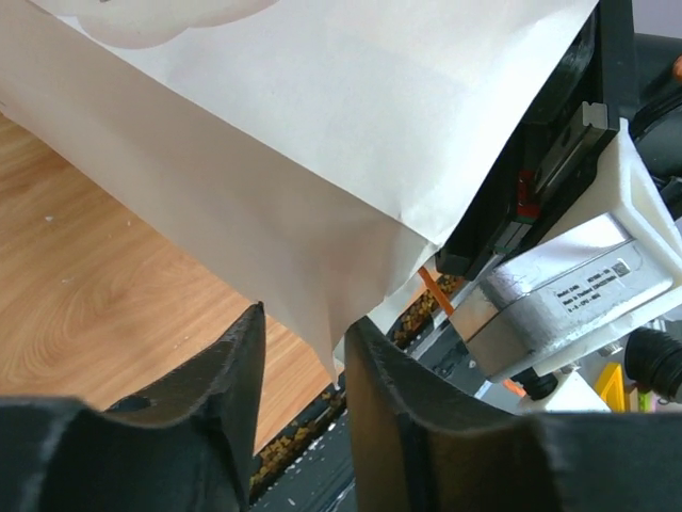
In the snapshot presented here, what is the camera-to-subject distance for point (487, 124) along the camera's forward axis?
97 mm

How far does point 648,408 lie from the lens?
0.766m

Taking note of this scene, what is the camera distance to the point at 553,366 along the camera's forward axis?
115mm

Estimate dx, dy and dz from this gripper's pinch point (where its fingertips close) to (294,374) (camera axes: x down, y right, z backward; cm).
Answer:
(8.2, -2.8, -24.0)

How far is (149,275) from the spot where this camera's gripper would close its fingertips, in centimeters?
20.2

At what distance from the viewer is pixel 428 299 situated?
1.656 ft

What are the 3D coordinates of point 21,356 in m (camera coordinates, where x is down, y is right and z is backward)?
(0.062, -0.195, -0.266)

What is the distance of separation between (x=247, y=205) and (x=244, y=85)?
3.2 centimetres

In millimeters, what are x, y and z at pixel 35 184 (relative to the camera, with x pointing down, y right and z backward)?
(-44, -185, -266)

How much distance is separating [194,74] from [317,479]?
0.386 metres

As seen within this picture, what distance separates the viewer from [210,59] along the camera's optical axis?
0.109 metres

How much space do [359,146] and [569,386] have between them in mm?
103

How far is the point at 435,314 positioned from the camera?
0.499m

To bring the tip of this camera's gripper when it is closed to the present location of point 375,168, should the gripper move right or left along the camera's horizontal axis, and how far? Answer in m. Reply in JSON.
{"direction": "right", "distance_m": 0.019}

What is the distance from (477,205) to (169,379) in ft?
0.517

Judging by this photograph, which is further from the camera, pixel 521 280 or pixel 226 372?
pixel 521 280

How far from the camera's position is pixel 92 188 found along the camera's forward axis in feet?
0.934

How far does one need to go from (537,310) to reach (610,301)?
17 mm

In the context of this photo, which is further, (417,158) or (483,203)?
(483,203)

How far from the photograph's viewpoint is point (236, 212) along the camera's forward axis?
0.133 metres

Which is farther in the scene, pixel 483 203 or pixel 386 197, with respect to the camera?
pixel 483 203

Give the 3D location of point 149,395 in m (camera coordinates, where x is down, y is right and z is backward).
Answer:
(0.024, -0.033, -0.076)

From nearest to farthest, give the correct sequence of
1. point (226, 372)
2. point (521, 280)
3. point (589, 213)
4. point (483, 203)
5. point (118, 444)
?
point (118, 444)
point (226, 372)
point (521, 280)
point (589, 213)
point (483, 203)

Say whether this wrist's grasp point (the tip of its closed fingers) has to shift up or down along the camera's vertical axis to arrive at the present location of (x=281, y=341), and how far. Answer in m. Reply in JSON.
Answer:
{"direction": "down", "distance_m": 0.050}

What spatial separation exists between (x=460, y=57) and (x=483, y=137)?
0.061 feet

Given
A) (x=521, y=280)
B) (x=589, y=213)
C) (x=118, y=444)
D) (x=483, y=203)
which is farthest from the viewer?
(x=483, y=203)

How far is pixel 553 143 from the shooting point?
0.158m
